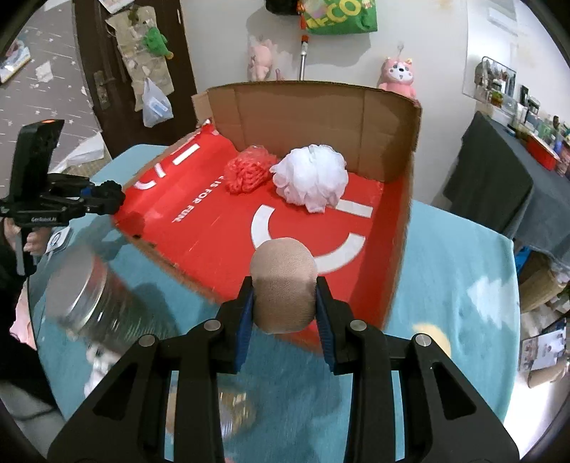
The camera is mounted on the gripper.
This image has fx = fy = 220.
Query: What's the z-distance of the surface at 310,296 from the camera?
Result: The surface at 310,296 lies at roughly 10.5 centimeters from the camera.
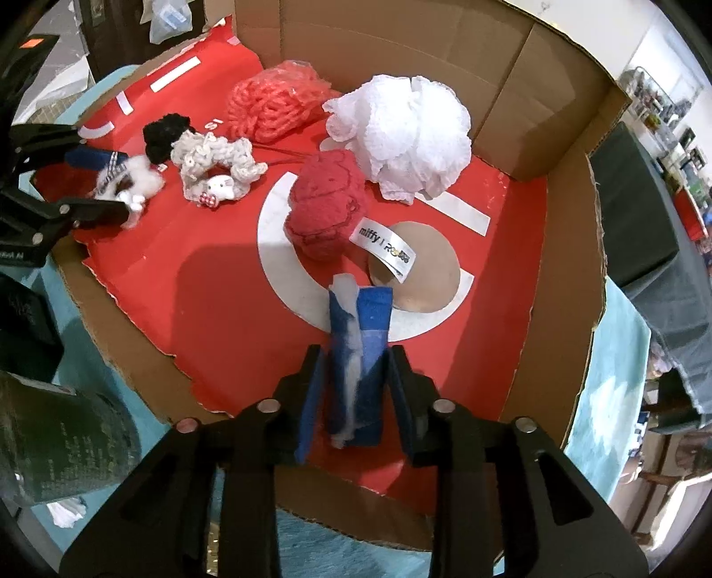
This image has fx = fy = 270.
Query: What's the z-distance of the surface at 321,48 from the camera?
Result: The surface at 321,48 lies at roughly 18.1 centimeters from the camera.
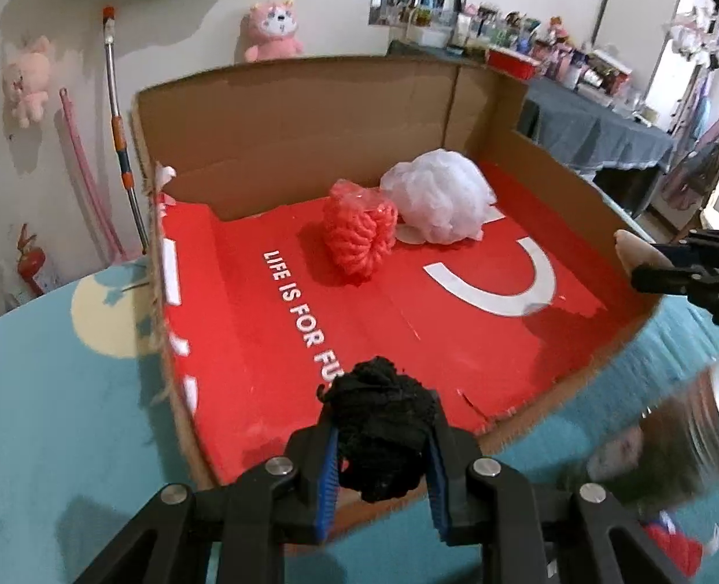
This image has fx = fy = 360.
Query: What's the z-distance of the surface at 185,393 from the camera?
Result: The surface at 185,393 lies at roughly 14.9 centimeters from the camera.
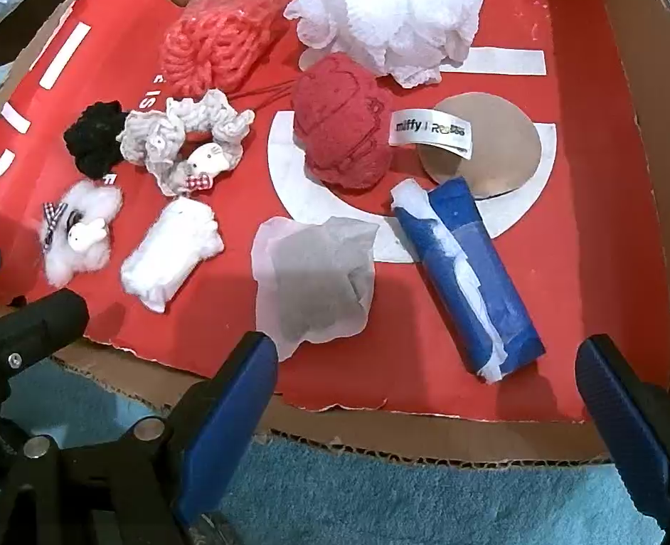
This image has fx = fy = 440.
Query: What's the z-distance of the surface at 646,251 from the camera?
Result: The surface at 646,251 lies at roughly 12.2 centimeters from the camera.
